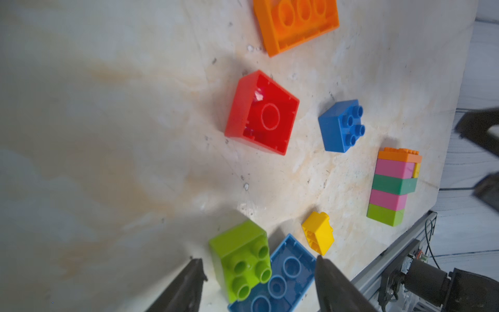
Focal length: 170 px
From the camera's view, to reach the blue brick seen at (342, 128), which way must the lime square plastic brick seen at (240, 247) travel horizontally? right
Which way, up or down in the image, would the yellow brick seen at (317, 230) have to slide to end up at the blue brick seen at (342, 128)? up
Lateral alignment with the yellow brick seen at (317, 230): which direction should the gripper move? right
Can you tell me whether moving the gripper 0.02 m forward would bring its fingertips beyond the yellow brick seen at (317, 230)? nope
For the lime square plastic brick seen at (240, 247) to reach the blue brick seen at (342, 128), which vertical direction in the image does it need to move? up
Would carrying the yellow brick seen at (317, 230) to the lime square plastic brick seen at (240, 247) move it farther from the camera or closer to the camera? closer
